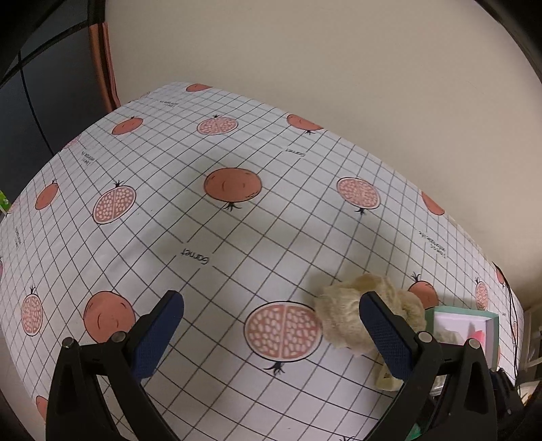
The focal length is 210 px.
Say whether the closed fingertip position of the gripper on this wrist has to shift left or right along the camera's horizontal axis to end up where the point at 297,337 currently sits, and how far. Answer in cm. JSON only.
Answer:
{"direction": "right", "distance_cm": 2.6}

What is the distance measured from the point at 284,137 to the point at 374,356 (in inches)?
13.21

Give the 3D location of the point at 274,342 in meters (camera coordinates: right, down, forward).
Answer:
(0.005, 0.098, 0.169)

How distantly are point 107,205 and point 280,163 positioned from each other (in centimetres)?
25.0

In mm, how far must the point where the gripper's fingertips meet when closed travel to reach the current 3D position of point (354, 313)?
78

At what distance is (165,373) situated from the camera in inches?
5.43

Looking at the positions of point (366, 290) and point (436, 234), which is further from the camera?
point (436, 234)

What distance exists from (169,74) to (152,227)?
2.266ft

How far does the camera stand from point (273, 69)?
0.364 meters

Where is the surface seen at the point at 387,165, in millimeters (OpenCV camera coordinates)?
(216, -126, 324)

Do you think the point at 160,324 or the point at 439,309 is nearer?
the point at 160,324

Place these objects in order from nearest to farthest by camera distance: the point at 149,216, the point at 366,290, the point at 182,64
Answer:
1. the point at 366,290
2. the point at 149,216
3. the point at 182,64

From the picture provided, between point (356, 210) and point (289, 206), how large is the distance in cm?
9.4

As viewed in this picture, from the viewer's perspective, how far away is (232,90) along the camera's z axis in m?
0.442

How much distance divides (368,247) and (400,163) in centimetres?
24.0

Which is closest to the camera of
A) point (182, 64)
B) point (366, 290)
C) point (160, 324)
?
point (160, 324)

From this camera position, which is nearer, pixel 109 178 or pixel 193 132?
pixel 109 178

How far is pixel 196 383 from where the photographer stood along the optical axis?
0.139 metres

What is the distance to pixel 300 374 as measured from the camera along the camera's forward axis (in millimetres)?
155

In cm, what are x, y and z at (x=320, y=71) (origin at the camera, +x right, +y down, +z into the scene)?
(10.2, -32.8, 31.7)

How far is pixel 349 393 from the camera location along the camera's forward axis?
0.481 ft

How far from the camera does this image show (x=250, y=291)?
190 millimetres

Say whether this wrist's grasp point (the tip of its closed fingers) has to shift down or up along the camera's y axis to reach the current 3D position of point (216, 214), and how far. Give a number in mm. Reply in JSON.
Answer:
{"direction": "up", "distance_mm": 56}

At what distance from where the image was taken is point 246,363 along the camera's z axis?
156 mm

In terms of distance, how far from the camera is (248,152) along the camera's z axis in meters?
0.288

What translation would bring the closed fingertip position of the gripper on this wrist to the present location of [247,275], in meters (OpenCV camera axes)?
(-0.022, 0.006, 0.068)

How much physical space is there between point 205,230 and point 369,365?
0.738 feet
